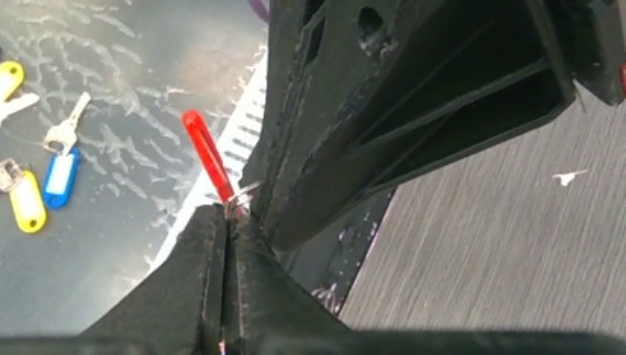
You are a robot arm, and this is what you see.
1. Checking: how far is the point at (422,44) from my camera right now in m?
0.131
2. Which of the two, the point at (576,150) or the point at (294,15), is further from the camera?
point at (576,150)
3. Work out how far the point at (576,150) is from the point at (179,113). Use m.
0.279
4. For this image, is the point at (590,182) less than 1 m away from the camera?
Yes
